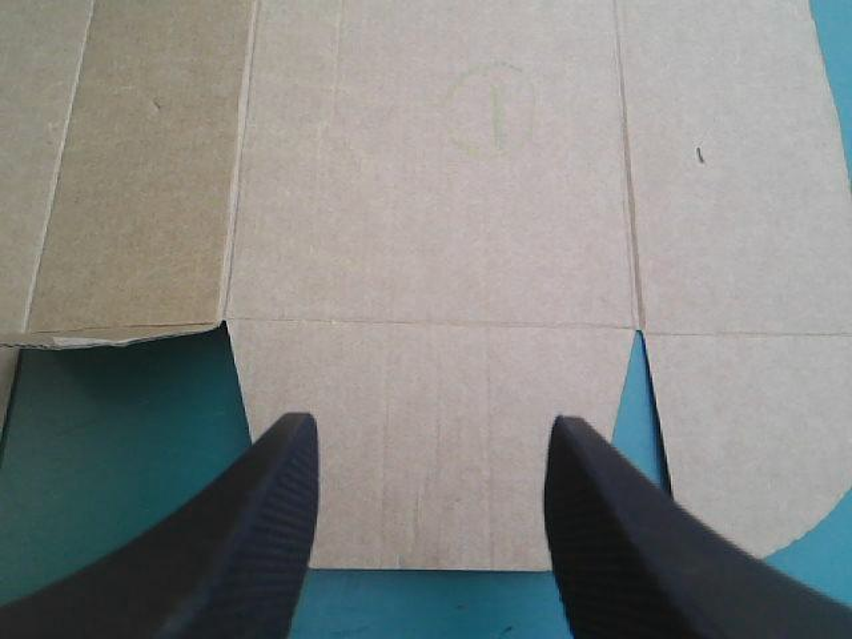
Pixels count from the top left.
Query: Estimate the straight-line distance from the gripper tips to the faint circle at 494,107.
[A] 240 mm [B] 347 mm
Result: [A] 240 mm
